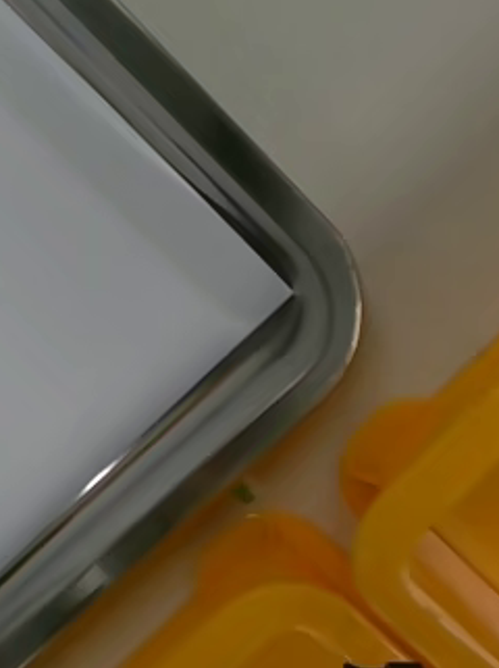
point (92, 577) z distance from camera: 265 mm.
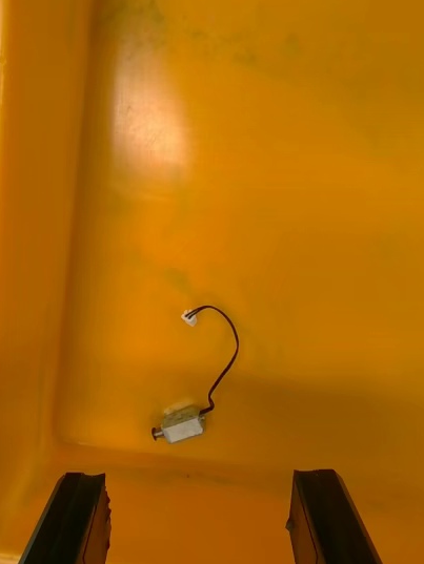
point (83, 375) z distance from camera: 207 mm.
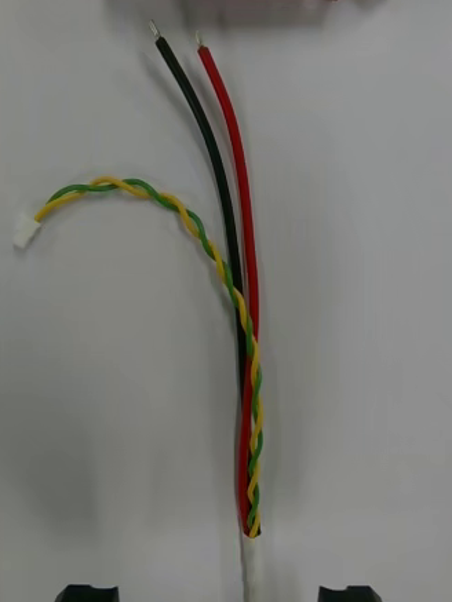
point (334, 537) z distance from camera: 122 mm.
